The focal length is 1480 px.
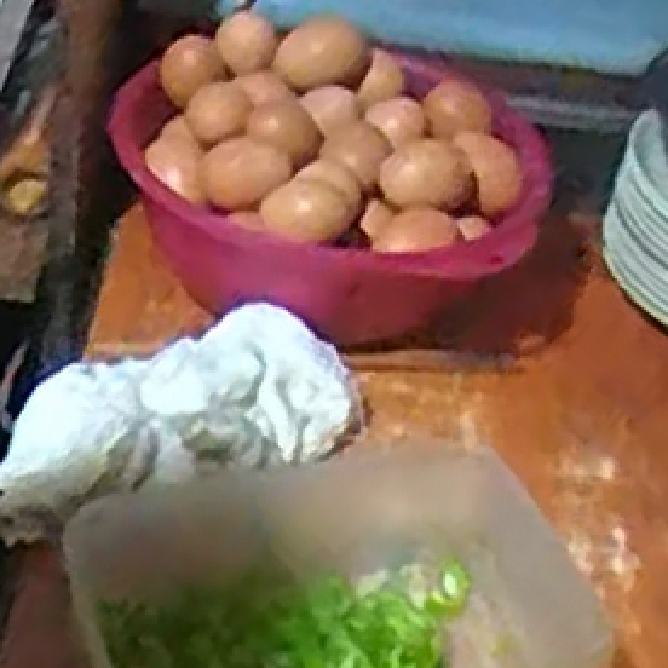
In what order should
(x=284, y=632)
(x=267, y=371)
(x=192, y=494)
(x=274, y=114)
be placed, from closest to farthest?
(x=284, y=632) < (x=192, y=494) < (x=267, y=371) < (x=274, y=114)

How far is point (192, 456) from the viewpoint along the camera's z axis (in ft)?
2.456

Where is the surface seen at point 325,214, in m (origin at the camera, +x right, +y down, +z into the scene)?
(-0.005, -0.069, 0.857)

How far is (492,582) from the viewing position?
2.461 ft

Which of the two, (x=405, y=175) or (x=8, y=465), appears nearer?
(x=8, y=465)

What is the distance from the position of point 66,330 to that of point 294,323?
200 millimetres

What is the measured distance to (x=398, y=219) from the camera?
2.827 feet

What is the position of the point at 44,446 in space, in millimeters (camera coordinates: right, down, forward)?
(-157, 61, 796)

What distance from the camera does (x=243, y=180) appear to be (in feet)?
2.870

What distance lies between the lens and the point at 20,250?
98.5 centimetres

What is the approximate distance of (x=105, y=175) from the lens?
3.083 ft

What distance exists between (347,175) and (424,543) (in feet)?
0.765

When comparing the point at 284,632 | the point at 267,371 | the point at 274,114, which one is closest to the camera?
the point at 284,632

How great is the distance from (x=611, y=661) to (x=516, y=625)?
50 millimetres

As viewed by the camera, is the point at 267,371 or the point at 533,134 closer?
the point at 267,371

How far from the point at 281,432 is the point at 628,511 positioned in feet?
0.643

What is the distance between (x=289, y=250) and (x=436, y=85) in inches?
6.83

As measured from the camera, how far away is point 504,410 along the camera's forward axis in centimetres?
87.9

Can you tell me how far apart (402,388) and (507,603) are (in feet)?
0.638

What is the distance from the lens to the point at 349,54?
0.960m

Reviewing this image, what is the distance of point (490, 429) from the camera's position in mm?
870

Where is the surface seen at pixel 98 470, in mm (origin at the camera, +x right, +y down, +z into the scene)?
(-123, 71, 768)

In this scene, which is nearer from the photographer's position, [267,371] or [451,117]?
[267,371]
